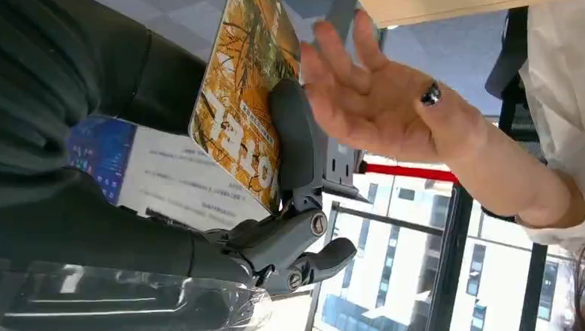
- Point [463, 27] — depth, in feet? Digits only.
= 5.7
- Point [447, 32] — depth, in feet? Digits only.
= 6.0
- Point [301, 12] — depth, in feet? Digits only.
= 6.2
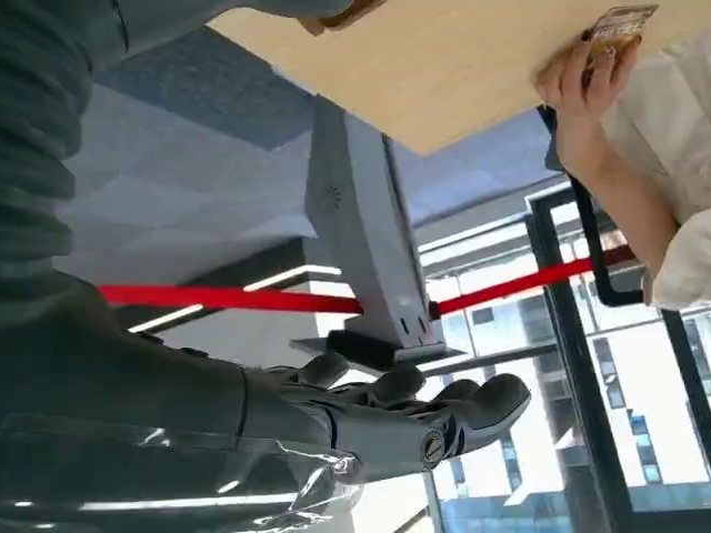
- Point [570, 298] — depth, in feet? Digits only.
= 10.3
- Point [560, 72] — depth, in feet? Digits only.
= 1.6
- Point [284, 114] — depth, in feet? Digits only.
= 6.2
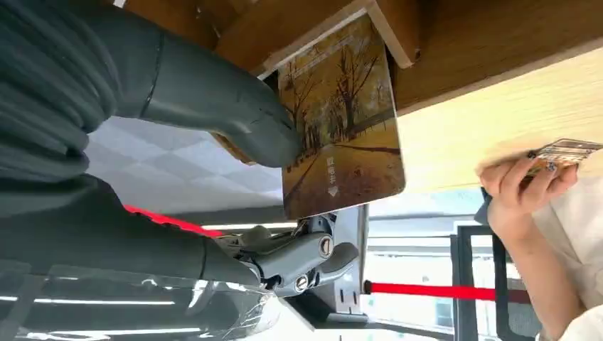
- Point [530, 257] — depth, in feet? Digits only.
= 2.0
- Point [364, 219] — depth, in feet? Digits only.
= 5.3
- Point [559, 202] — depth, in feet? Digits only.
= 2.1
